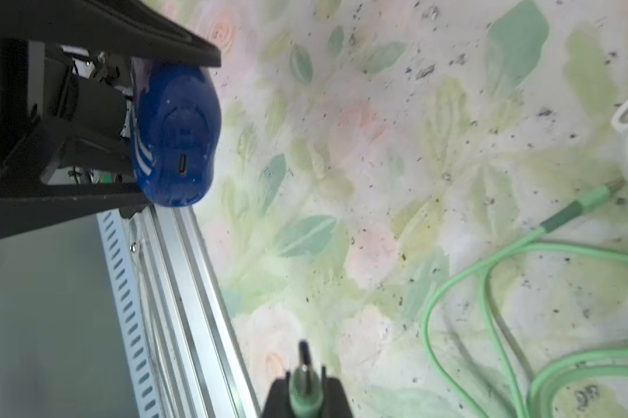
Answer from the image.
Compute the real length of the shaver. [millimetres] 57 millimetres.
Planning a pinch grasp: is the shaver narrower than the 17 millimetres finger gap? Nope.
Where along the depth axis is the shaver, counting from the camera? [millimetres] 160 millimetres.
